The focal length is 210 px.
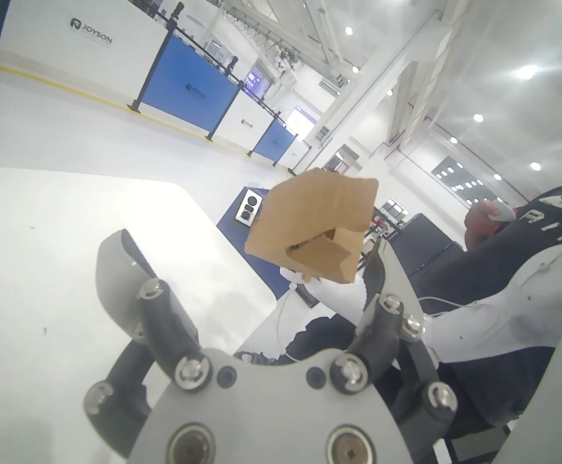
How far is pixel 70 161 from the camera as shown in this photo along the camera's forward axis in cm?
146.7

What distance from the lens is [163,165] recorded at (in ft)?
7.56

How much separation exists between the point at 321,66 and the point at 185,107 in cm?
442.5

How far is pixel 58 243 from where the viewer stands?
376 millimetres

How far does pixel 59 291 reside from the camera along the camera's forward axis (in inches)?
12.76

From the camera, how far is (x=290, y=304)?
1.96 metres

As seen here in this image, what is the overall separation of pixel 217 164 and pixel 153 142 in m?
1.07

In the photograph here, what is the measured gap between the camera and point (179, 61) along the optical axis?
8.947 ft

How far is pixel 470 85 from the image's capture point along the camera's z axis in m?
4.84

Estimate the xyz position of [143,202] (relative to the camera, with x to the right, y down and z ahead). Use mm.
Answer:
(-384, -88, 613)

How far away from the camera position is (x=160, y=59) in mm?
2564

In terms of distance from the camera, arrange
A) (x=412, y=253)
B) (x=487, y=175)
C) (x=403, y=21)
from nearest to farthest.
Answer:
1. (x=412, y=253)
2. (x=403, y=21)
3. (x=487, y=175)

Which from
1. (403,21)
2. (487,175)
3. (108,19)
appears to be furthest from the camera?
(487,175)

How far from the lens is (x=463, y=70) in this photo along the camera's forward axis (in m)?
4.74

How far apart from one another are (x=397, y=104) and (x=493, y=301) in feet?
26.10

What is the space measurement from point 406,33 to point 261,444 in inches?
291.87

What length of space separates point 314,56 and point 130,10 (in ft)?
16.37

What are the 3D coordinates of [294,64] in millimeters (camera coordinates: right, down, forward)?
(636, -4970, 6056)

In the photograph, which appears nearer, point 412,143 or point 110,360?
point 110,360

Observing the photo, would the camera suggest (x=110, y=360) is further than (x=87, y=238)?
No

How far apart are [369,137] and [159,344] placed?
27.953ft

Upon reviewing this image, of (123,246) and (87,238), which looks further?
(87,238)

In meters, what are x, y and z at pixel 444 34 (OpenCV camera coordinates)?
(3.919, -4.525, 4.260)
